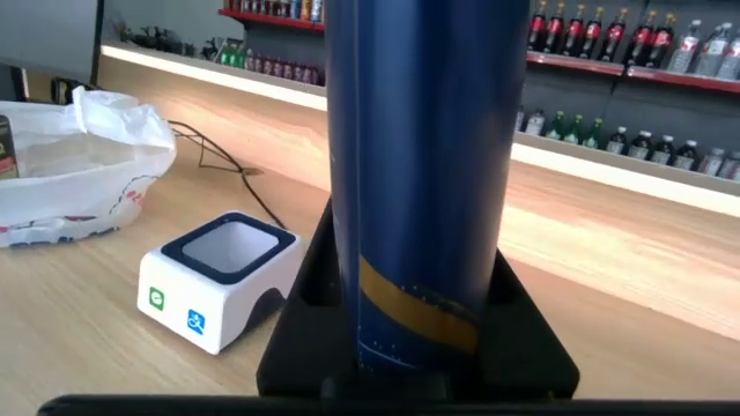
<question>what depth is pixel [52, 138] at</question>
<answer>49.3 cm or so.</answer>
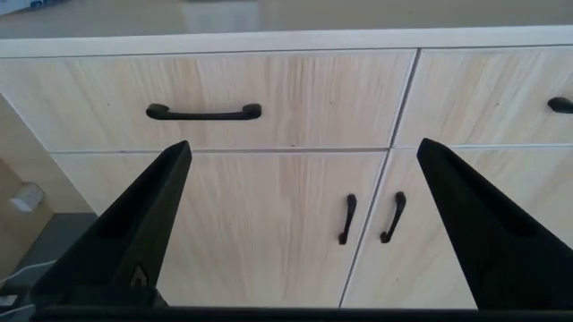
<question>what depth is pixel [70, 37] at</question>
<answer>20.3 cm or so.</answer>
